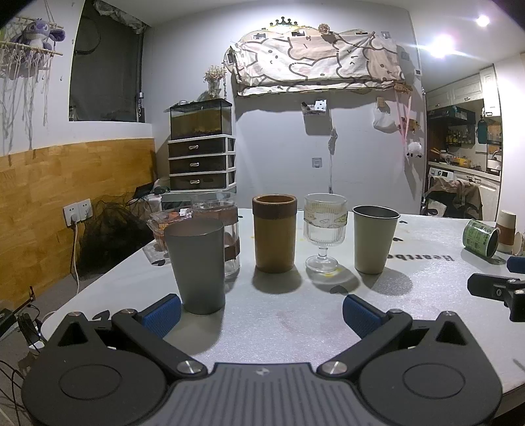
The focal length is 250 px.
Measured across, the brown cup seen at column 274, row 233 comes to seven centimetres.
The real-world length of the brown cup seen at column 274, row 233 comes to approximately thirteen centimetres.
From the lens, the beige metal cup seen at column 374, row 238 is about thirty-five centimetres away.
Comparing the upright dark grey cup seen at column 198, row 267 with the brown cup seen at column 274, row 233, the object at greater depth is the brown cup.
